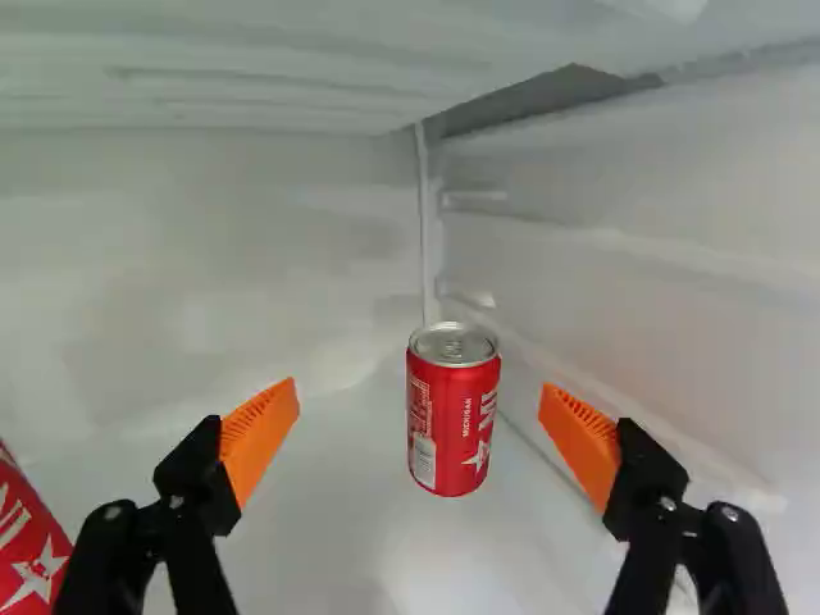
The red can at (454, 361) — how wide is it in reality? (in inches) 2.1 in.
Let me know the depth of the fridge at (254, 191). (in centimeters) 24.7 cm.
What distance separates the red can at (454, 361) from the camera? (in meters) 0.167 m.
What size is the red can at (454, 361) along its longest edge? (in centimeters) 11.1 cm.
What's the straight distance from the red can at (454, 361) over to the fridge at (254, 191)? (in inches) 8.5 in.
